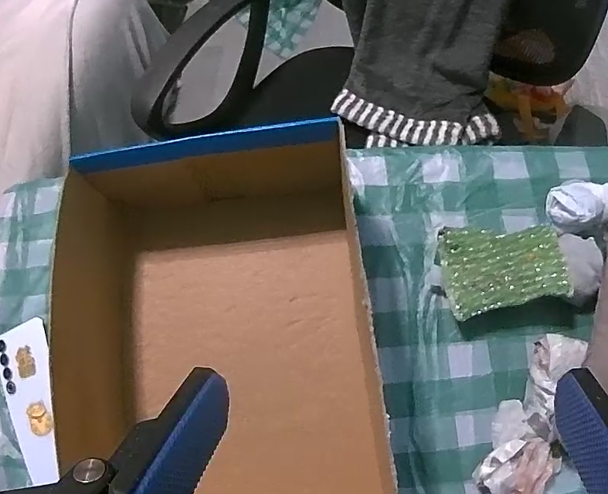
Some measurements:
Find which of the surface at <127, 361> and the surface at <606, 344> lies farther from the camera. It's the surface at <127, 361>.
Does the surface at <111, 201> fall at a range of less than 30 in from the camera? Yes
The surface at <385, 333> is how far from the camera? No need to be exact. That's 15 in.
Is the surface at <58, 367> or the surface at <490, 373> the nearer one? The closer one is the surface at <58, 367>.
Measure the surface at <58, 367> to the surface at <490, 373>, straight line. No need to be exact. ~14 in
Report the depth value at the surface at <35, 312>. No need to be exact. 17 in.
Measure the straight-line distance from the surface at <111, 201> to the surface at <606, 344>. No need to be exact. Looks like 18 in.
